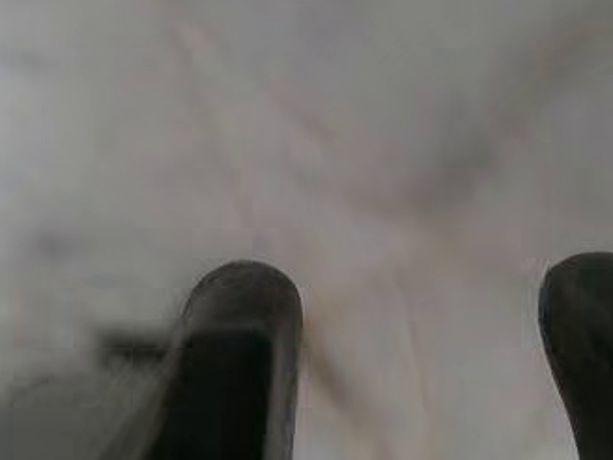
> What's the distance from my viewpoint to pixel <589, 279>?
~9.3 cm
> Depth-wise, pixel <593, 438> or pixel <279, 115>: which comes first?
pixel <593, 438>
> Does the gap between the lens and pixel <142, 326> exceed 100 cm?
nope
> depth from camera for pixel <509, 221>
~66.7 cm
> How far off is pixel <505, 144> from whoever took this picture?
~66.8 cm
> Guess how far pixel <68, 275> is from the lens.
~63.5 cm
